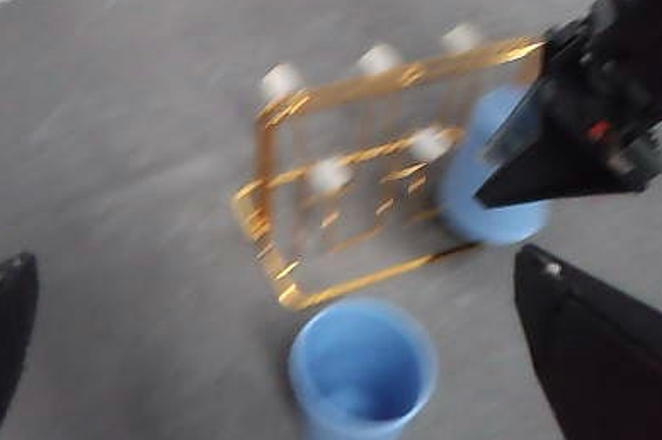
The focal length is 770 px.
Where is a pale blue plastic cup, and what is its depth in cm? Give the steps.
Pixel: (361, 359)
Edge pixels: (307, 436), (405, 314)
Size in the image = sqrt((405 - 307)^2 + (436 - 314)^2) = 156 px
Actual size: about 10.3 cm
Distance = focal length * actual size / size in the image = 770 * 10.3 / 156 = 50.8 cm
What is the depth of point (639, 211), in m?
0.694
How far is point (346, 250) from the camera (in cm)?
65.2
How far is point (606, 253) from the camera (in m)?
0.660
